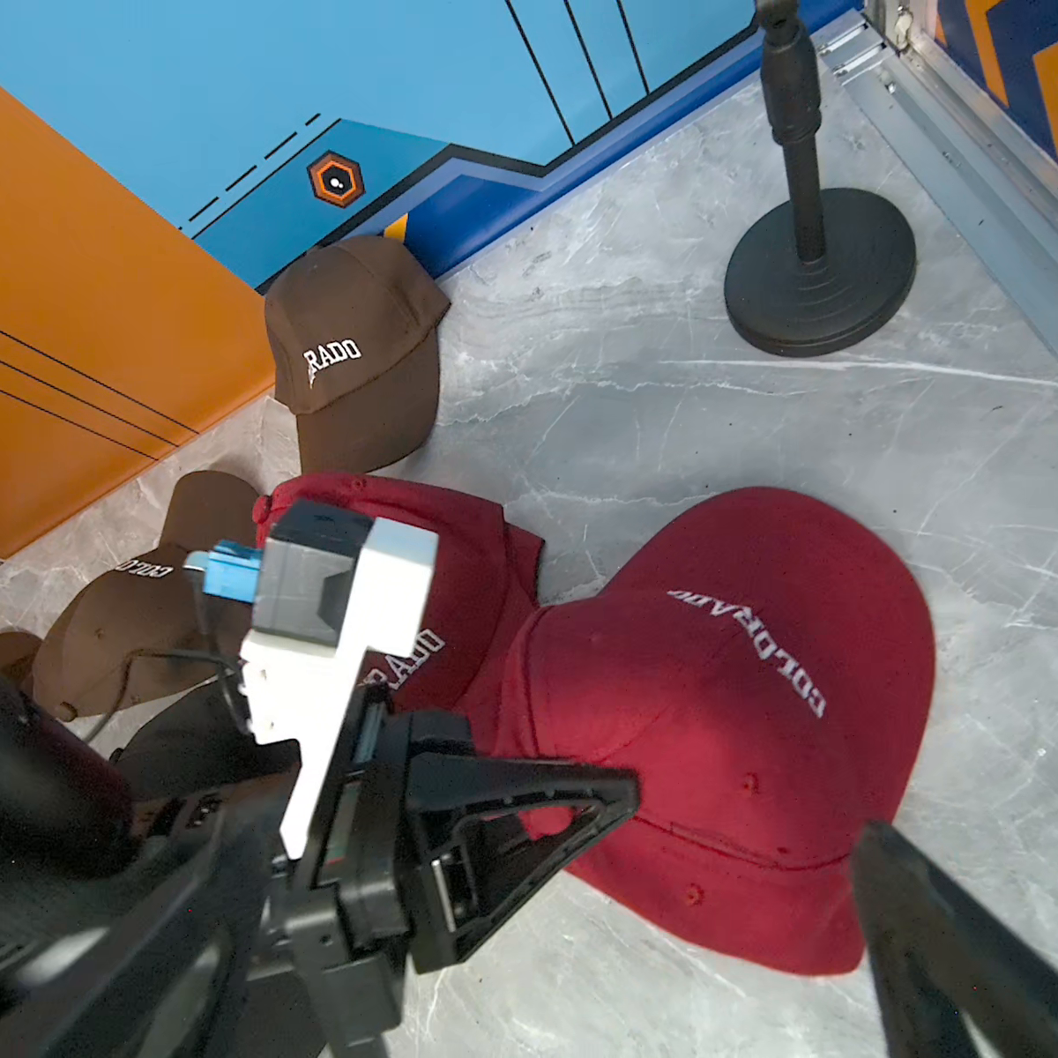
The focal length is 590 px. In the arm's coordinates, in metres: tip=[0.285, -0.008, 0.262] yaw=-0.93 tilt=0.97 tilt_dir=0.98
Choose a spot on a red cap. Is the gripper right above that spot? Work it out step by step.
Red cap: pixel (742, 670)
Where the gripper would land: (737, 830)
Error right in the image: about 0.009 m
Error up in the image: about 0.052 m
Image right, in the arm's axes = (cos(yaw), sin(yaw)) = (cos(-0.93), sin(-0.93)) = (0.598, -0.802)
Image up, in the arm's axes = (-sin(yaw), cos(yaw)) = (0.802, 0.598)
Move = error right * image right + error up * image up = 0.009 * (0.598, -0.802) + 0.052 * (0.802, 0.598) = (0.047, 0.024) m
Goal = tip + move = (0.285, -0.008) + (0.047, 0.024) = (0.332, 0.016) m
Length of the move = sqrt(0.047^2 + 0.024^2) = 0.053 m
Lined up (within 0.02 m)? 0.053 >= 0.02, so no
